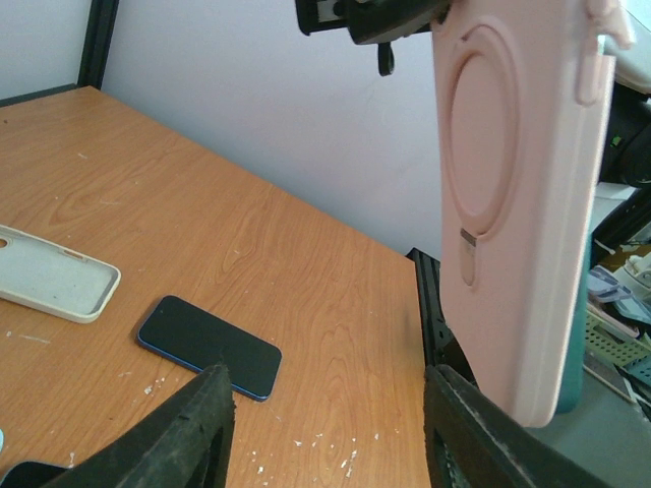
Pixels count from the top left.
What is the fingertip distance to the black phone at <181, 332> (centimetres)? Return JSON.
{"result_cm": 34.9}

gripper to the phone case at <46, 277>: go left or go right? Return JSON.
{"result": "left"}

